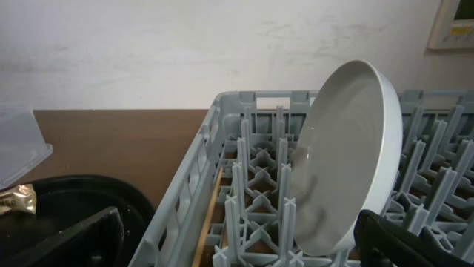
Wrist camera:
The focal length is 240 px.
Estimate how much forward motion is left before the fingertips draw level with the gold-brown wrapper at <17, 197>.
roughly 0.193 metres
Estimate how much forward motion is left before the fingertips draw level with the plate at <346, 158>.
roughly 0.129 metres
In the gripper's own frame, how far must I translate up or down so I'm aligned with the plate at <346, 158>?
0.047 metres down
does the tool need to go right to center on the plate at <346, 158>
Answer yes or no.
yes
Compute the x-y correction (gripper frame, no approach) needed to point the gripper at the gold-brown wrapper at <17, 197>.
0.308 metres left; 0.151 metres down
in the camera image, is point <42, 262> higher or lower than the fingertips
lower
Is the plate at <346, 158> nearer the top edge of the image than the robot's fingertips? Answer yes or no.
yes
